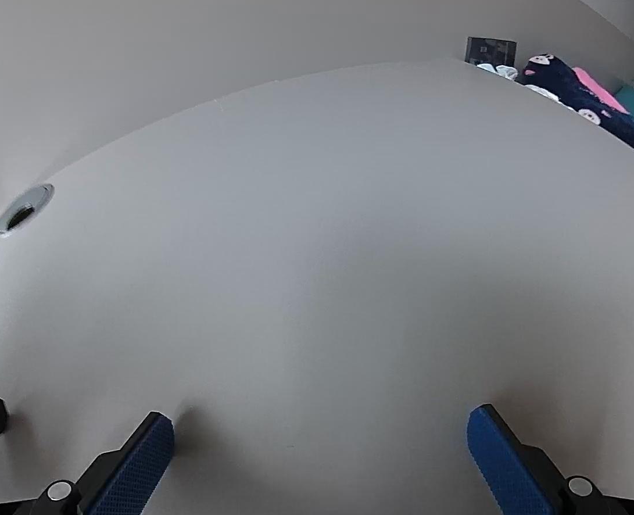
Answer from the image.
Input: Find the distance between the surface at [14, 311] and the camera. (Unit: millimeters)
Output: 146
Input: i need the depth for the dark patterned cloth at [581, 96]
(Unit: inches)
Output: 18.6
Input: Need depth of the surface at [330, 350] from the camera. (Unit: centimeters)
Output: 12.9
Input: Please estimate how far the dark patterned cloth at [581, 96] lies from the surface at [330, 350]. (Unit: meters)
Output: 0.682
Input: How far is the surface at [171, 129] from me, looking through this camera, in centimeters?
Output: 28.1
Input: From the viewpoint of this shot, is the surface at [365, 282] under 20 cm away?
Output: Yes
